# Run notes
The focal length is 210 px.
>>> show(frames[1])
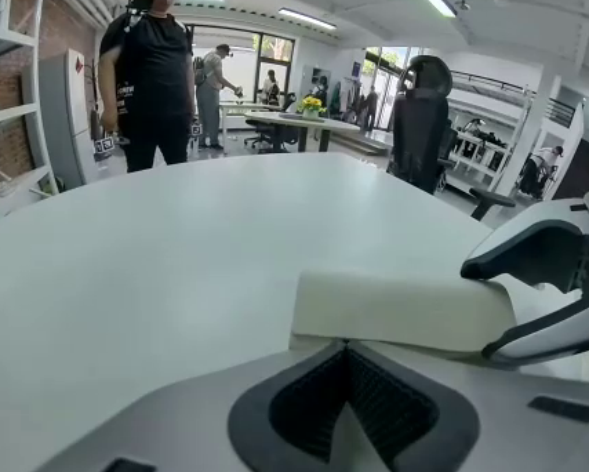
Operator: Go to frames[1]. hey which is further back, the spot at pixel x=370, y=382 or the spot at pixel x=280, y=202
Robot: the spot at pixel x=280, y=202
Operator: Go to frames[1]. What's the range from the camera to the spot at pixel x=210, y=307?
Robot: 0.143 meters
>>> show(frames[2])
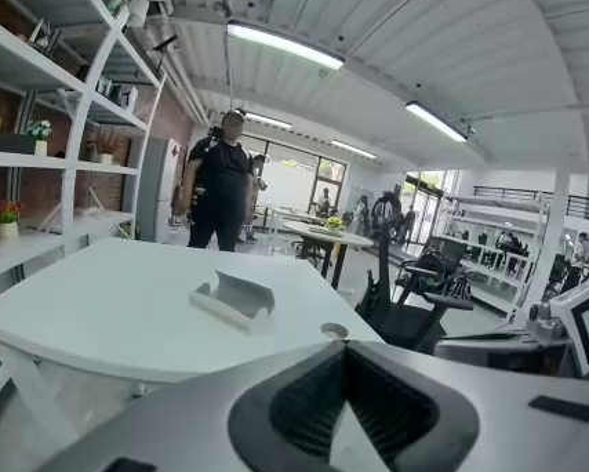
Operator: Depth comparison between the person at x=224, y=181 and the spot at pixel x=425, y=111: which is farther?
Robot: the spot at pixel x=425, y=111
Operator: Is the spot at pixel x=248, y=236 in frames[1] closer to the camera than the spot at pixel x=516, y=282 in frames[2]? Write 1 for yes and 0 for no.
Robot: 1
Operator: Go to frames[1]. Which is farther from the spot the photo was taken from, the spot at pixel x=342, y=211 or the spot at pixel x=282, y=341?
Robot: the spot at pixel x=342, y=211
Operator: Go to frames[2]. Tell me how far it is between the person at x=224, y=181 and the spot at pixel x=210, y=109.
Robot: 4.350 meters
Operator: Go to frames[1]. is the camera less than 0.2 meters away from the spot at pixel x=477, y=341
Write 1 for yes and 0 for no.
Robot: 1
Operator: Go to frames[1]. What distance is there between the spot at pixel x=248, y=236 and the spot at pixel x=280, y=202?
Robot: 0.086 meters
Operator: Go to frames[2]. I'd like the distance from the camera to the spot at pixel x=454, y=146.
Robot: 3.173 meters
